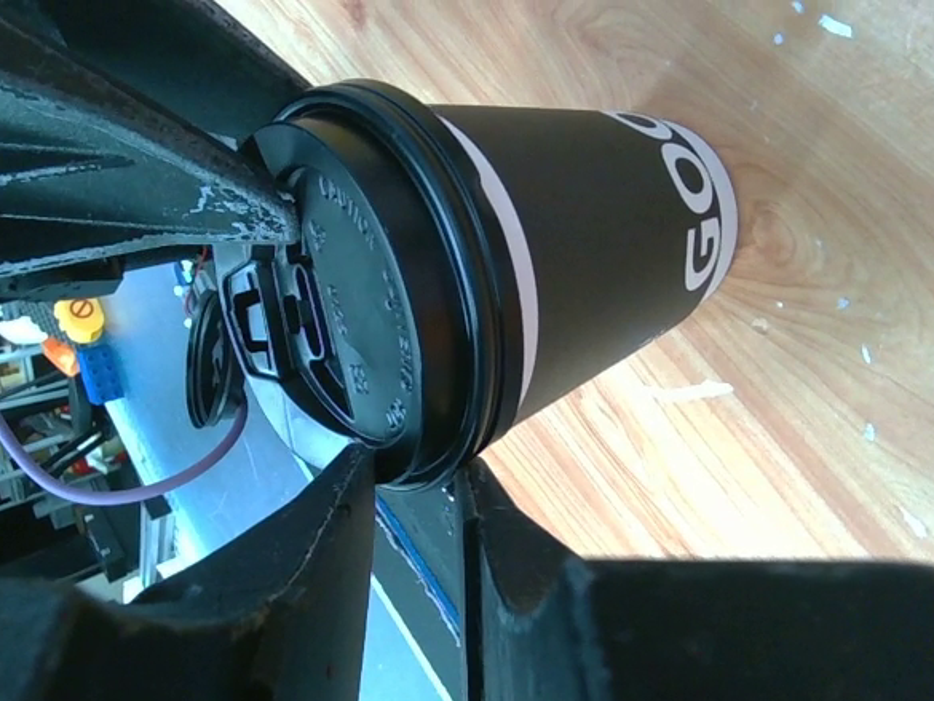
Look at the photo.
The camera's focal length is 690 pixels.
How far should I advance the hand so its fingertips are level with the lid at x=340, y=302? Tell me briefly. Close to 0.018 m.
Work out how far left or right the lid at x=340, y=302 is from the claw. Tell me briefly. It's 0.015 m left.
